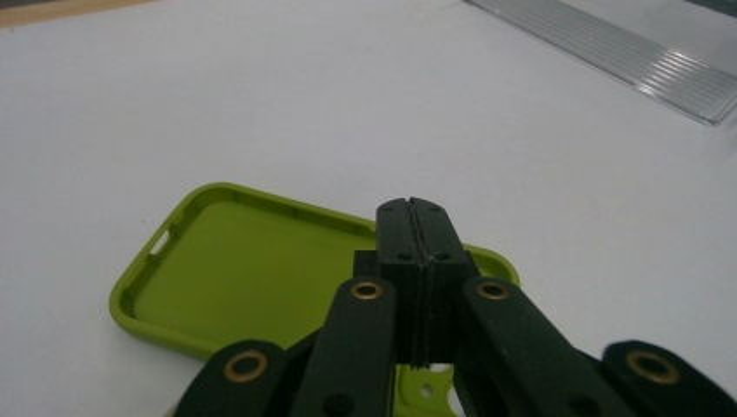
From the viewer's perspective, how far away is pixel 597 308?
0.166 m

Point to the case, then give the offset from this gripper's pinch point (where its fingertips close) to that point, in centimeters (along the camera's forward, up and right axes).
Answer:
[235,261], offset (5.4, -1.6, -6.9)

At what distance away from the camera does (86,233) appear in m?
0.174

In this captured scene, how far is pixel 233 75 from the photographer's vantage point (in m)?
0.268

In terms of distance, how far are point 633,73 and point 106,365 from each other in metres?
0.391

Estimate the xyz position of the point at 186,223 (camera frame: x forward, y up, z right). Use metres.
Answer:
(0.176, -0.007, -0.086)

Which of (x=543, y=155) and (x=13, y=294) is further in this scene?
(x=543, y=155)

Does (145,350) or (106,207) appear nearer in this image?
(145,350)

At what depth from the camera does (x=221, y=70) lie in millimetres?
272

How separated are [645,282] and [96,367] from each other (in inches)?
9.27

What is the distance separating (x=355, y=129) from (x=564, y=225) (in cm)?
13.1

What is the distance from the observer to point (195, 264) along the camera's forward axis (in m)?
0.165

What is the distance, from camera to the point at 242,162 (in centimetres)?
21.1

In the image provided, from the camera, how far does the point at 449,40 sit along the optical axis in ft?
1.063

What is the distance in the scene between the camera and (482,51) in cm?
31.6

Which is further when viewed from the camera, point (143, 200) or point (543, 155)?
point (543, 155)

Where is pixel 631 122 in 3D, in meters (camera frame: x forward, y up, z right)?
(0.263, 0.060, 0.184)

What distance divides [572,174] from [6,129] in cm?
33.1
